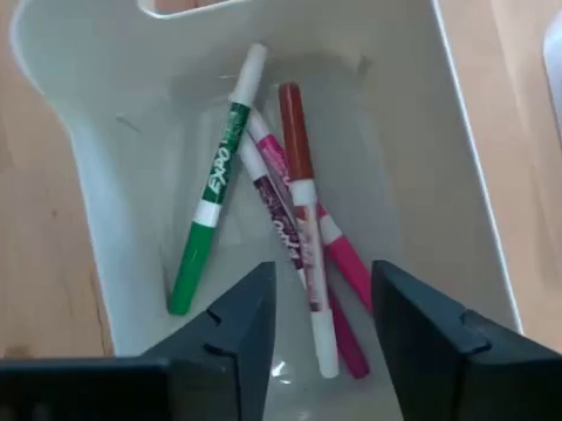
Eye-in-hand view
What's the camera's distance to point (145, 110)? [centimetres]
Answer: 19.8 cm
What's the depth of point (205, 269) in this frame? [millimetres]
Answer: 194 mm
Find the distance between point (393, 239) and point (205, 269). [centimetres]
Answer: 9.7 cm
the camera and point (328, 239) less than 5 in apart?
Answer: no
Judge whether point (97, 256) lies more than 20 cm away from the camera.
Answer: no
